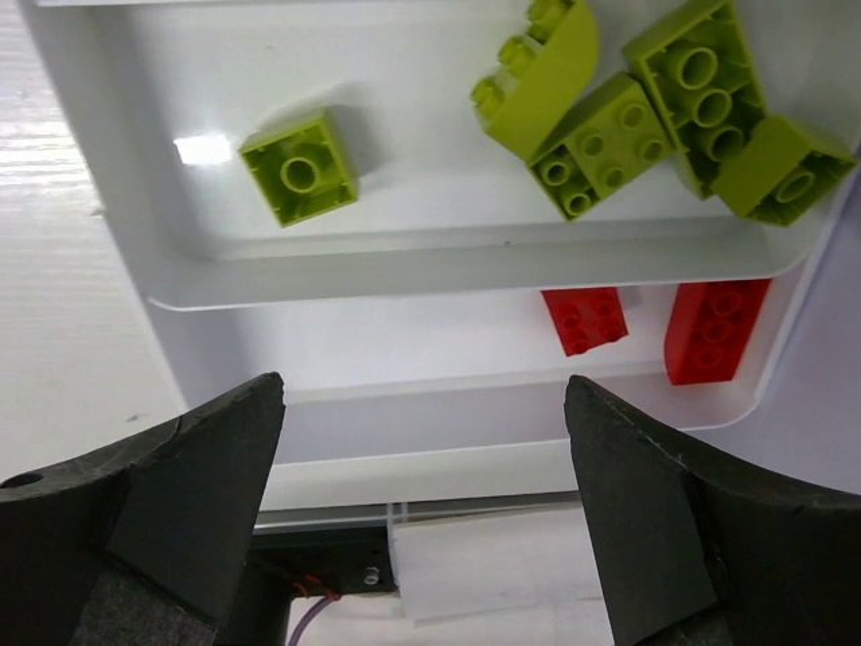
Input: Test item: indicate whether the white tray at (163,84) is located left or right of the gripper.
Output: left
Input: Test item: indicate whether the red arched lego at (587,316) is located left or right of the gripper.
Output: right
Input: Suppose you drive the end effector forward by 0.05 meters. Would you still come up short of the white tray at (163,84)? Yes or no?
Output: yes
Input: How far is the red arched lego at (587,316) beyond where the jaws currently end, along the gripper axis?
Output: 7.6 centimeters
